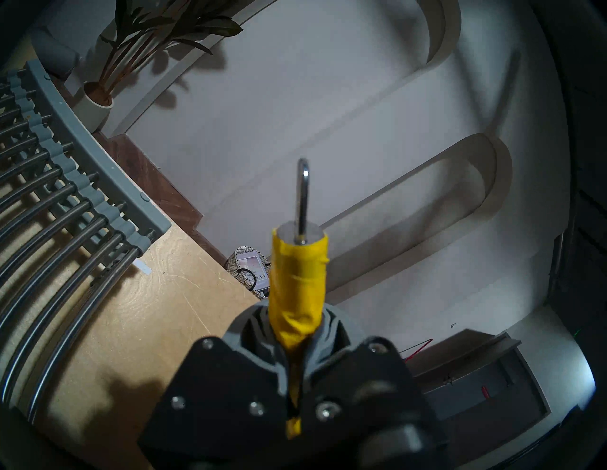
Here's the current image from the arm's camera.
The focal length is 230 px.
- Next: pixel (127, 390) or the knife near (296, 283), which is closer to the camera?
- the knife near (296, 283)
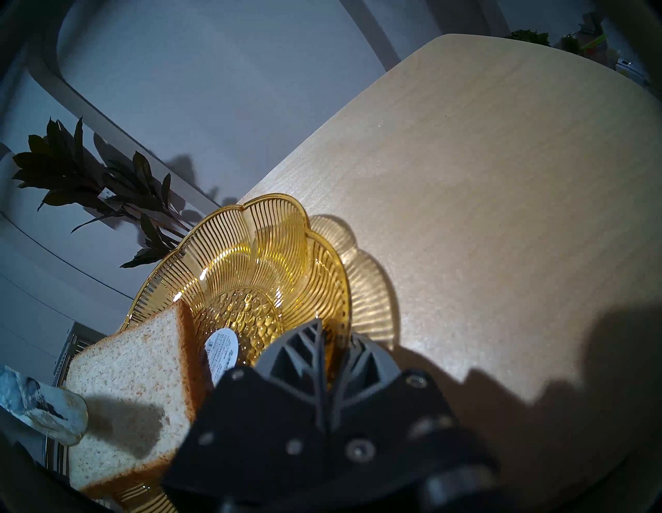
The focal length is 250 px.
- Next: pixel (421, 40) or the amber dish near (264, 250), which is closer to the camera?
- the amber dish near (264, 250)
